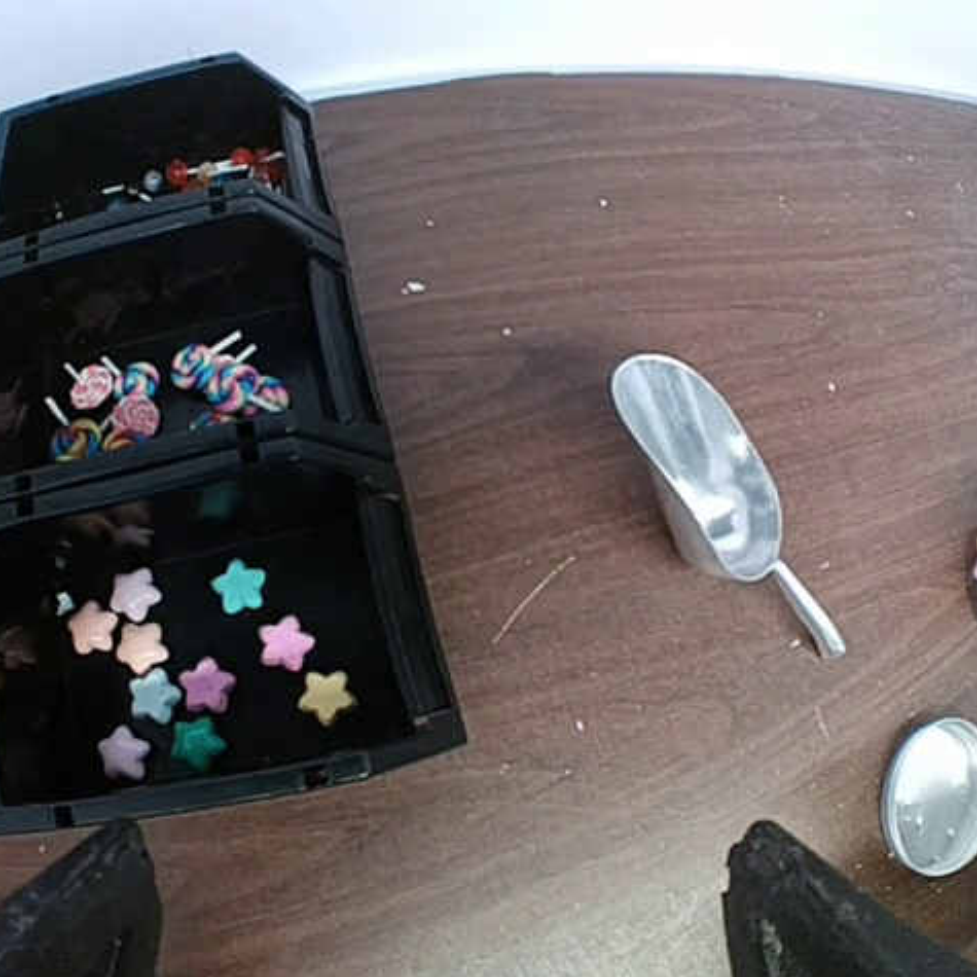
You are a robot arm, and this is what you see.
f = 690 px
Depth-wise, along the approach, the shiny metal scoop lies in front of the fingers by 22 centimetres.
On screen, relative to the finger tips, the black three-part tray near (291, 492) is higher.
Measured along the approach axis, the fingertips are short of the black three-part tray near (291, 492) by 18 centimetres.
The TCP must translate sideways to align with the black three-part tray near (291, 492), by 6 centimetres to the left.
